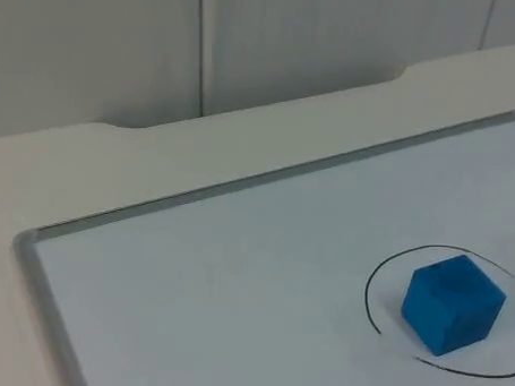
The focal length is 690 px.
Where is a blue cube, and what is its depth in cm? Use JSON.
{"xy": [452, 302], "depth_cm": 50.8}
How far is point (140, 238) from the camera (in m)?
0.617
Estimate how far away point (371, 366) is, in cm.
52.2
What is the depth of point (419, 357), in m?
0.530
